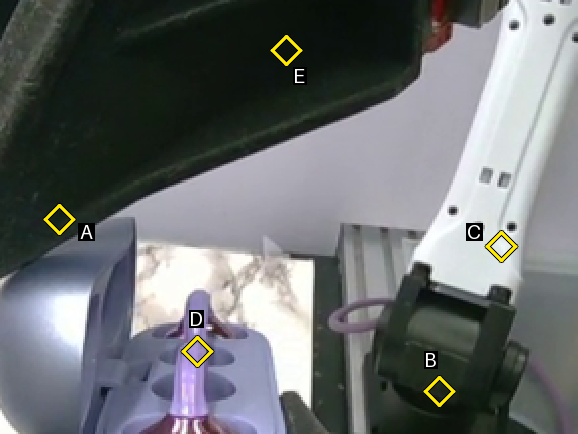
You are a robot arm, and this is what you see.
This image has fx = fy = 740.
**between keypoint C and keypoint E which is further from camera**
Keypoint C.

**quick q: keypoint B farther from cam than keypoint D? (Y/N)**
Y.

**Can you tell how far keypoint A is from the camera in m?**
0.104 meters.

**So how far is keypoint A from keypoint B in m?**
0.367 meters.

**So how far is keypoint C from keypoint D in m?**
0.349 meters.

